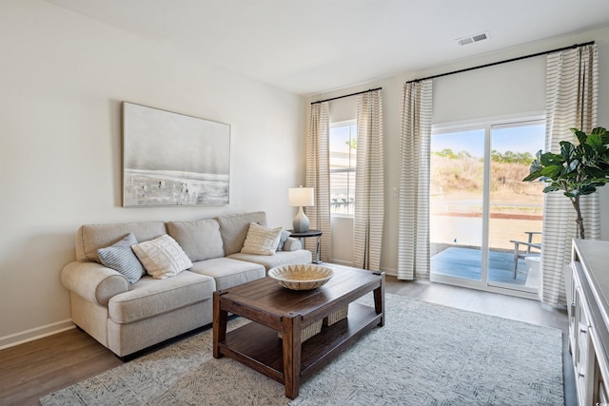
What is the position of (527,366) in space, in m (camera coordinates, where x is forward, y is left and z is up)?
(2.12, -1.51, -1.10)

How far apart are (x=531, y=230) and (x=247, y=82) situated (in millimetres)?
3941

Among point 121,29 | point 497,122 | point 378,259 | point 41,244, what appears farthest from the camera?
point 378,259

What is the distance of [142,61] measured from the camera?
3199 millimetres

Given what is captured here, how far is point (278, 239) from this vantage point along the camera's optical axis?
371 cm

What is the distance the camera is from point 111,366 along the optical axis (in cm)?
211

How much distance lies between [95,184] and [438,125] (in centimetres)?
390

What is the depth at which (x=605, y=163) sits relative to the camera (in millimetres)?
2566

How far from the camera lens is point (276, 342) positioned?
7.12 feet

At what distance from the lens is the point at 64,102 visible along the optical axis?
2682 millimetres

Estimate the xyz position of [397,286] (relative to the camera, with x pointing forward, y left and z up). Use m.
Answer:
(3.91, -1.16, -1.04)

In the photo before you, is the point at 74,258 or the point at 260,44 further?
the point at 260,44

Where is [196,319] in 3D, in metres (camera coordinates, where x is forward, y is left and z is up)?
(2.54, 0.87, -0.94)

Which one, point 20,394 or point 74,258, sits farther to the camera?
point 74,258

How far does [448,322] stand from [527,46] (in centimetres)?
303

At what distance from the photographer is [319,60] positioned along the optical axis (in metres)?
3.79

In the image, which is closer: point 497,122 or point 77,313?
point 77,313

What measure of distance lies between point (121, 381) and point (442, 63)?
444 cm

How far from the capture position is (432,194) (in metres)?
4.14

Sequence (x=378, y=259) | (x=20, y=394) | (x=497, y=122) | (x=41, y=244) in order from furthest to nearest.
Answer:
(x=378, y=259), (x=497, y=122), (x=41, y=244), (x=20, y=394)

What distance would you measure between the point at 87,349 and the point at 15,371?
397 millimetres

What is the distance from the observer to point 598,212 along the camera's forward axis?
297 cm

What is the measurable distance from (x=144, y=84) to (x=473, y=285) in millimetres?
4375
